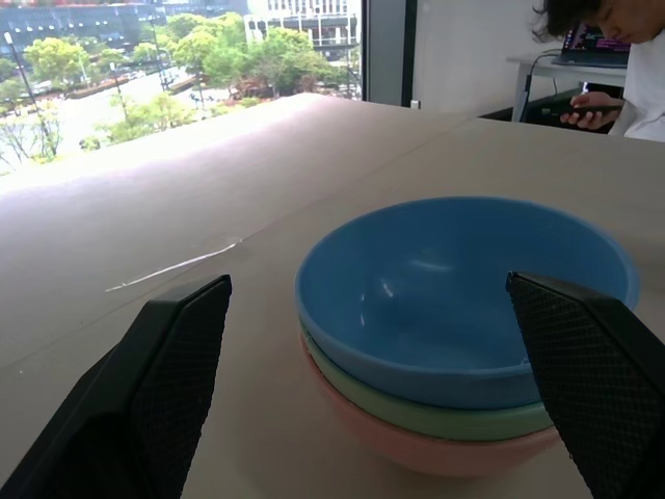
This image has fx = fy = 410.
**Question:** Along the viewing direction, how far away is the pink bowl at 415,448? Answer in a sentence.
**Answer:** The estimated depth of the pink bowl at 415,448 from the camera is 14.4 centimeters.

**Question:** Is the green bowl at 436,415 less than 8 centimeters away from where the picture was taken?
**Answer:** no

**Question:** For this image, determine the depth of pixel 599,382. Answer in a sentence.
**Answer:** From the lens, pixel 599,382 is about 6.9 centimeters away.

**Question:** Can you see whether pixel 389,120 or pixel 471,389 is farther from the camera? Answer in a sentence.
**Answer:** Ranking pixel 389,120 and pixel 471,389 by depth, the farther comes out as pixel 389,120.

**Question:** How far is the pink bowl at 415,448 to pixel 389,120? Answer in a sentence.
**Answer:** Taking depth into account, the pink bowl at 415,448 and pixel 389,120 are 65.1 centimeters apart.

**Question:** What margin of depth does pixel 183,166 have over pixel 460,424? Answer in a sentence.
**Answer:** Along the optical axis, pixel 183,166 is offset behind pixel 460,424 by 42.3 centimeters.

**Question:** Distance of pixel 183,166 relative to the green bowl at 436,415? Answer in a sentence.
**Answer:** Going straight from the green bowl at 436,415 to pixel 183,166 covers 51.1 centimeters.

